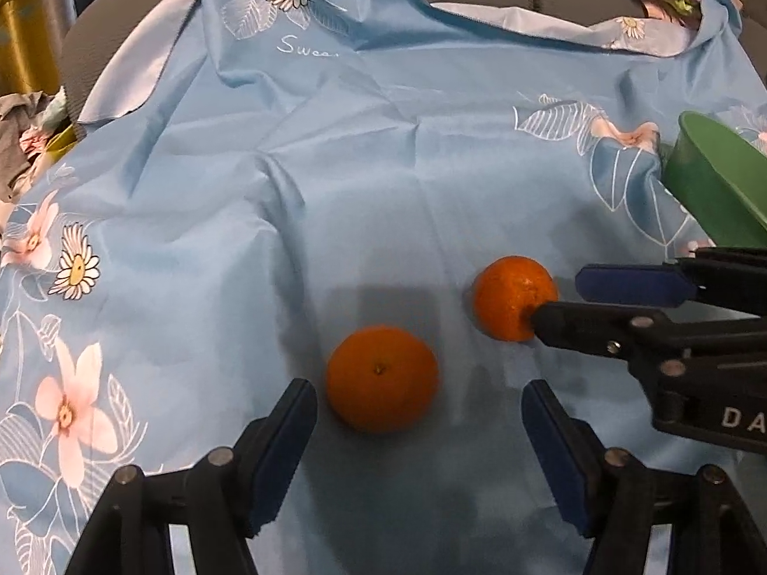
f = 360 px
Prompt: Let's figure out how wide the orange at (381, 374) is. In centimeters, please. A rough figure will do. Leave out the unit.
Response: 4

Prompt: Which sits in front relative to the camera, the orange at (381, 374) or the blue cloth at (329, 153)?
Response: orange

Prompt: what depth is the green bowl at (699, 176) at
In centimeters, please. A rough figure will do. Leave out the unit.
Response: 19

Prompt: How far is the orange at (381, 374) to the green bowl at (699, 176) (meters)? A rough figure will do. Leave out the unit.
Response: 0.25

